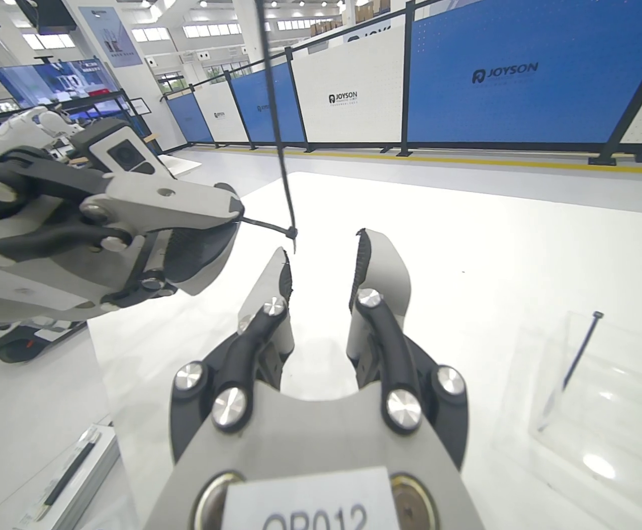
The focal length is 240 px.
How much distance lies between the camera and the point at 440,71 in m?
1.769

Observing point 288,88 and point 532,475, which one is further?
point 288,88

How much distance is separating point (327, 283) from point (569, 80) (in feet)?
7.620

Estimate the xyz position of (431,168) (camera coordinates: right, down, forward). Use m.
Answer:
(0.980, -0.850, 1.909)

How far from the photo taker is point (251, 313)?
88 mm

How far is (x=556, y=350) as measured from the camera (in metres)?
0.200

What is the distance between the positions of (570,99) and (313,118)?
2325 mm

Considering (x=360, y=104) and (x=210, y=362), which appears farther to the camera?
(x=360, y=104)

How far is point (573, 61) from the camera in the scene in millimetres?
1321

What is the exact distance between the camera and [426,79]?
1.861 metres

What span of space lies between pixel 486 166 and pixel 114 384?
234.4cm

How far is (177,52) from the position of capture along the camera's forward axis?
416.6cm

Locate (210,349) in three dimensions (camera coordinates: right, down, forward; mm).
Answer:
(-127, 98, 270)

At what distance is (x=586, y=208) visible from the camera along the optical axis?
31.5 centimetres

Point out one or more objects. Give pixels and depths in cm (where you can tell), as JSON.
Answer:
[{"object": "clear tray", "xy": [566, 428]}, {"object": "flat white box", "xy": [74, 473], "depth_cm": 75.4}, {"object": "black zip tie", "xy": [283, 165]}]

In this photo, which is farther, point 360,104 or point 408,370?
point 360,104

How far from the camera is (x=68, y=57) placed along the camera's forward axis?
3.355 m

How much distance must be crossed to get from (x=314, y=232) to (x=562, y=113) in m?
2.266
